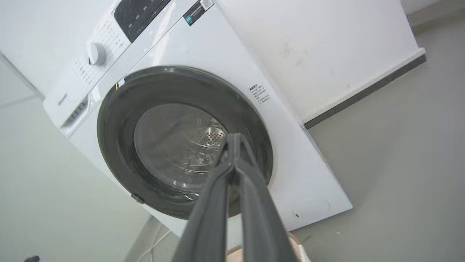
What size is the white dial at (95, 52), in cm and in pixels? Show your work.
Actual size ≈ 5.0 cm
Edges: (95, 43), (97, 65)
Size in the image = √((97 - 95)² + (65 - 43)²) = 22 px
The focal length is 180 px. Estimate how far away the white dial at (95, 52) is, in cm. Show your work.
Distance = focal length · actual size / size in the image = 180 · 5.0 / 22 = 40.9 cm
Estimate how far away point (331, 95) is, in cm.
97.2
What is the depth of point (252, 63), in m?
0.388
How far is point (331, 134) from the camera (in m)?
0.911
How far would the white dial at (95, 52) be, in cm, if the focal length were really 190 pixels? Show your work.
Distance = focal length · actual size / size in the image = 190 · 5.0 / 22 = 43.2 cm
